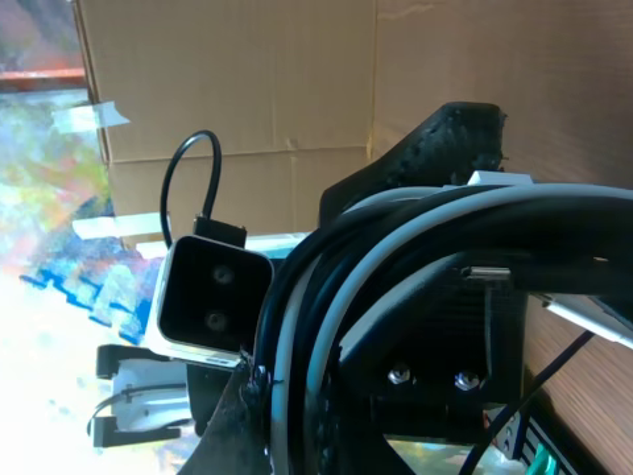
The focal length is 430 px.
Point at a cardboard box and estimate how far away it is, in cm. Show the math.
Pixel: (248, 70)
Edges: (125, 116), (371, 116)
Size in the image = 371 − 125 = 246 px
Physical size ≈ 53.1 cm
Distance from the camera = focal length × physical size / size in the image = 430 × 53.1 / 246 = 92.8 cm
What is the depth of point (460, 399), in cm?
13.4
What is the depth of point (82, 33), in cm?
85.0
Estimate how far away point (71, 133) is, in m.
0.925
